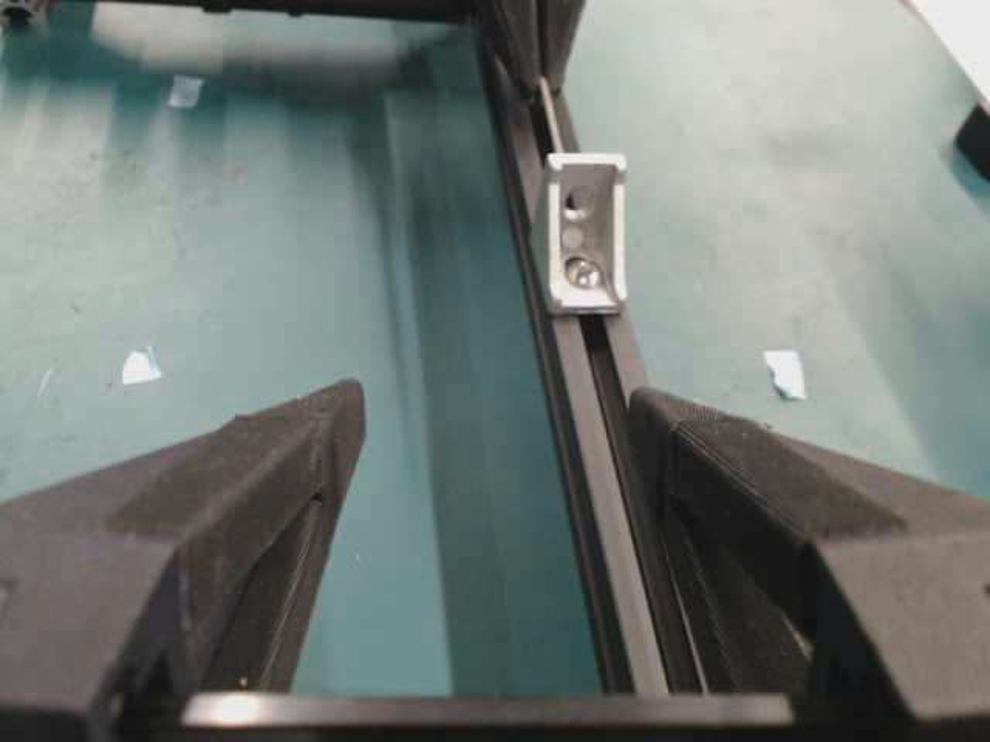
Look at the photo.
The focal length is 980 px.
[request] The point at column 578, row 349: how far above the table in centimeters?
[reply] 3.6
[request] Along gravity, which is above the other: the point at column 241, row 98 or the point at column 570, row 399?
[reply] point at column 570, row 399
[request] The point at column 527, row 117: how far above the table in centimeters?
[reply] 3.3
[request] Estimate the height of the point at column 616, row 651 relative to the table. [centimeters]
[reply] 2.8
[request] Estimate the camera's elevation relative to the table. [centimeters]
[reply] 20.3
